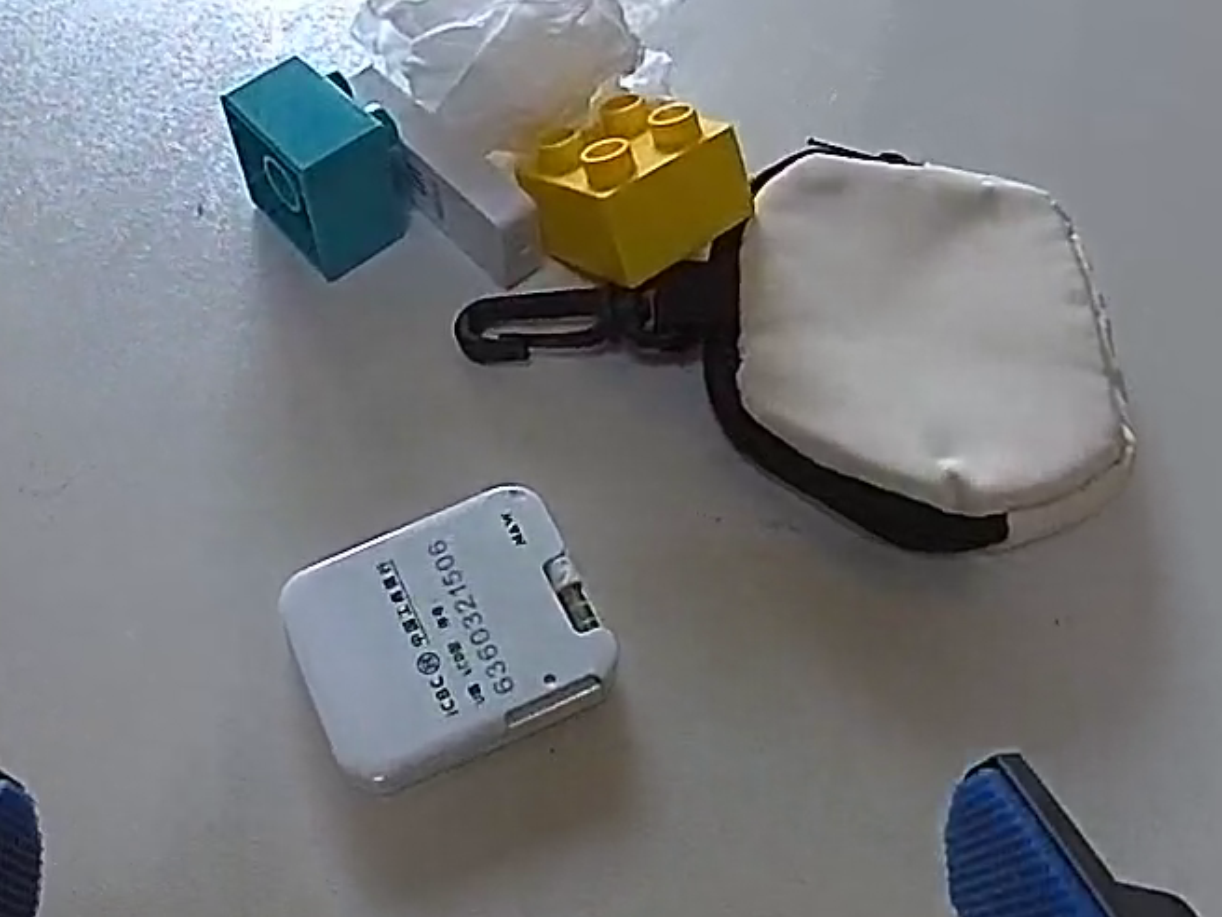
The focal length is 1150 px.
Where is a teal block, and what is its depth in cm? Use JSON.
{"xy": [325, 176], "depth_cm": 20.7}
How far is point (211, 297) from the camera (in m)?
0.23
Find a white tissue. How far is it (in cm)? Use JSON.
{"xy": [502, 66], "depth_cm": 21.5}
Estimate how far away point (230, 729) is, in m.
0.18
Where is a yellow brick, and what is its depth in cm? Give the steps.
Position in the image: (636, 192)
Edges: (540, 236), (733, 131)
Size in pixels = sqrt((733 - 540)**2 + (236 - 131)**2) = 220 px
Physical size ~ 4.1 cm
Distance = focal length * physical size / size in pixels = 1150 * 4.1 / 220 = 21.4 cm
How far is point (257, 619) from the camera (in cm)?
19.3
